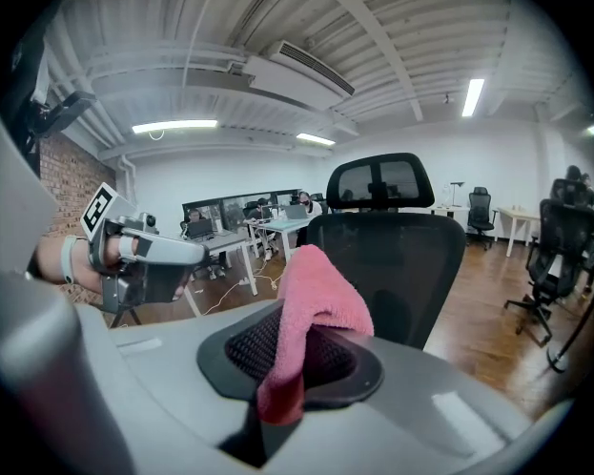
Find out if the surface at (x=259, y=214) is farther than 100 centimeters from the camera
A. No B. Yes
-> B
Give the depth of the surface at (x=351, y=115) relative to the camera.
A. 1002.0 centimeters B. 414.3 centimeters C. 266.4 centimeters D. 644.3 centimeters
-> C
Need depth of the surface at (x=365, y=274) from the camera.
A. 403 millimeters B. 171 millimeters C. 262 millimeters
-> A
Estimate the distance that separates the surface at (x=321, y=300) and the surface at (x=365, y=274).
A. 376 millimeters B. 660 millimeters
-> A
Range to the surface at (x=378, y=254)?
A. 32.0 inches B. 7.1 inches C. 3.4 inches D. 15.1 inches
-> D
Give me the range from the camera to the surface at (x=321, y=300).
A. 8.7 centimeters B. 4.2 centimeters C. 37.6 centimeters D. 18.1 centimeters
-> A
